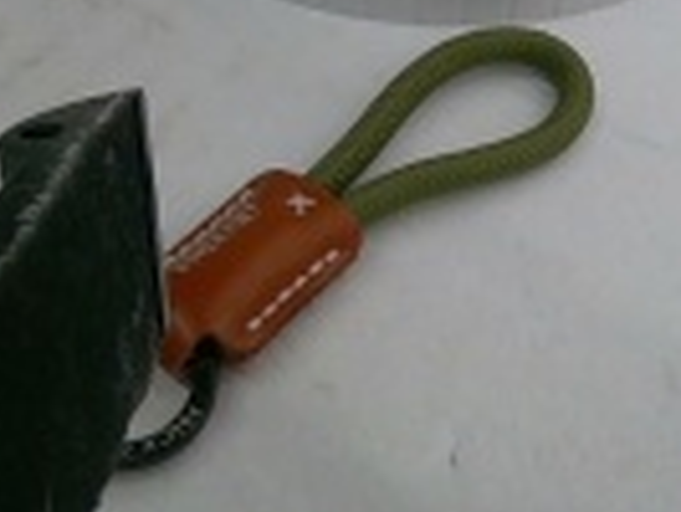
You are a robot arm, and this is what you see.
Prompt: How far does the camera sit from the point at 652,463? Use mm. Tell me briefly.
Response: The point at 652,463 sits 172 mm from the camera.

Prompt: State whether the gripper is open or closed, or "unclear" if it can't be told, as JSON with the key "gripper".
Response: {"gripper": "unclear"}

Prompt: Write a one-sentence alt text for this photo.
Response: A green cord loop with a brown leather sleeve lies on a pale surface beside a dark gripper part.

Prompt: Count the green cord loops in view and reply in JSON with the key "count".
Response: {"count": 1}

Prompt: Camera distance of the keychain seen at 258,248? Use mm. Use a full sentence.
Response: As far as I can tell, the keychain seen at 258,248 is 183 mm from the camera.

Prompt: which is deeper the point at 488,33 or the point at 222,325
Use a full sentence.
Response: Measured from the camera, the farther of the point at 488,33 and the point at 222,325 is the point at 488,33.

